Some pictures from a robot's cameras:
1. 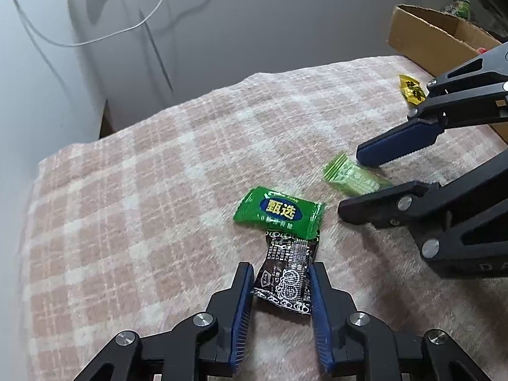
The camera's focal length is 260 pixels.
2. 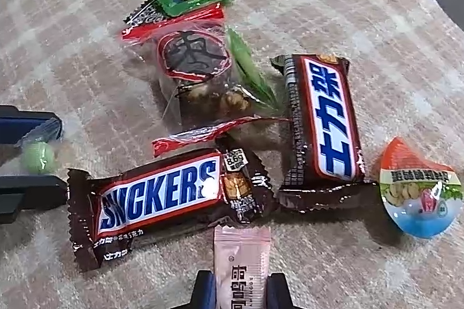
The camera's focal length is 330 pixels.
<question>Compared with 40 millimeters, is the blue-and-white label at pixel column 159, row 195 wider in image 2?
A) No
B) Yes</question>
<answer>A</answer>
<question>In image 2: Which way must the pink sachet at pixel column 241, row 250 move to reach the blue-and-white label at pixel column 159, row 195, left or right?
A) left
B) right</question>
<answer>A</answer>
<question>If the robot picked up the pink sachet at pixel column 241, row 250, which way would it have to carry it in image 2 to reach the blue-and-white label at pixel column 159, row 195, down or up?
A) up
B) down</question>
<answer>A</answer>
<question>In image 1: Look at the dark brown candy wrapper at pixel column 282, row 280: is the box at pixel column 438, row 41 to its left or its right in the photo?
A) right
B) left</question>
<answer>A</answer>
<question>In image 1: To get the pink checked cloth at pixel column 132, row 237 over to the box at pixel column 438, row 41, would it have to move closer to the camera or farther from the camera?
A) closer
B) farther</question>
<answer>B</answer>
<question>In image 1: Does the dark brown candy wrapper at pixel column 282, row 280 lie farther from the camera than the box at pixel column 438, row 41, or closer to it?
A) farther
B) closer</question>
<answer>B</answer>
